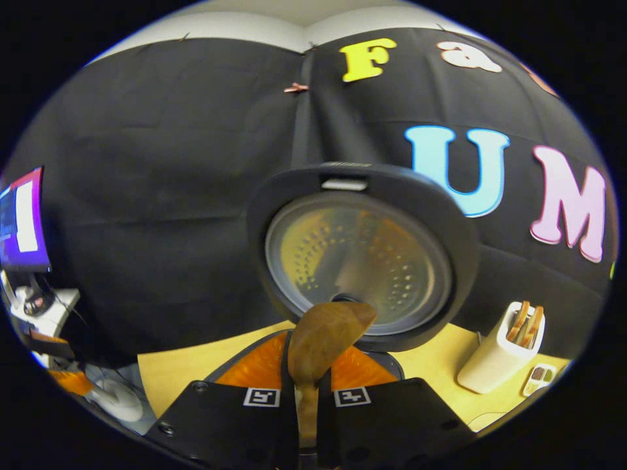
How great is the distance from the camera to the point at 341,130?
843 millimetres

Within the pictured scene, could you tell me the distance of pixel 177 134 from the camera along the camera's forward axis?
61.7 centimetres

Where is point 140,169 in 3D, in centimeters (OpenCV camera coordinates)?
(-65.4, -29.5, 55.6)

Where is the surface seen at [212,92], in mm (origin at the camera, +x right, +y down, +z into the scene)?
(-441, -743, 647)

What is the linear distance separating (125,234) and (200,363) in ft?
2.007

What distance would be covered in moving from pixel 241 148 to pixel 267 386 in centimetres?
94.5

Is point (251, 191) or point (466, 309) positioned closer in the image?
point (466, 309)

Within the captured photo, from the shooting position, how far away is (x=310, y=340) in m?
0.085

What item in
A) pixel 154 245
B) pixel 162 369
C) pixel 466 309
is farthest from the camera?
pixel 154 245

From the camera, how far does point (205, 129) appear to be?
686mm

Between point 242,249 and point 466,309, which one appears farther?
point 242,249

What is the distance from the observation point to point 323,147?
94.1 cm

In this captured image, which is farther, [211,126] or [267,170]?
[267,170]

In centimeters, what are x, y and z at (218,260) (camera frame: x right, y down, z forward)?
(-40.8, 12.1, 83.1)

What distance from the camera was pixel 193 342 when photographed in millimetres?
778

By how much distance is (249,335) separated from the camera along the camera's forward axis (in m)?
0.517

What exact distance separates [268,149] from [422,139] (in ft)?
2.189

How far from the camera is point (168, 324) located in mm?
700

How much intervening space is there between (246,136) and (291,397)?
988 millimetres

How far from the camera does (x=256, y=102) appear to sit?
794 mm

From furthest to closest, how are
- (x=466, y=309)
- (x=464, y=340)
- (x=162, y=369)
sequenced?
(x=466, y=309), (x=464, y=340), (x=162, y=369)

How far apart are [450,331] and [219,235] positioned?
0.941 metres

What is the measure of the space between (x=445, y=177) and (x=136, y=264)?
1215 mm
